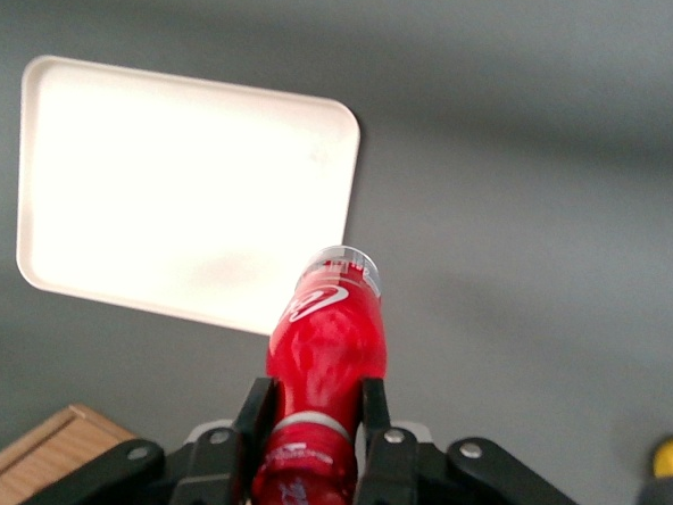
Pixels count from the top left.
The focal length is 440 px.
Depth to the tray near (176,183), please. Tell me briefly.
Answer: Approximately 49.2 centimetres.
Order pixel (86,493) and the bottle near (329,347) by distance to the camera: which is closest? Tell me briefly.
Answer: It looks like pixel (86,493) is nearer.
Tell me the distance from the camera to pixel (131,51). Tell me briefly.
Answer: 47.4 centimetres, roughly.
How far apart, point to point, are the tray near (176,183) and the bottle near (329,347)? Tell me briefly.
Answer: Around 39.3 centimetres.
Check: pixel (583,460) nearer than 79 centimetres to camera?
Answer: yes
Looking at this photo, what's the depth of pixel (377,131)? Tell me briefly.
Answer: Somewhere near 46.8 centimetres.
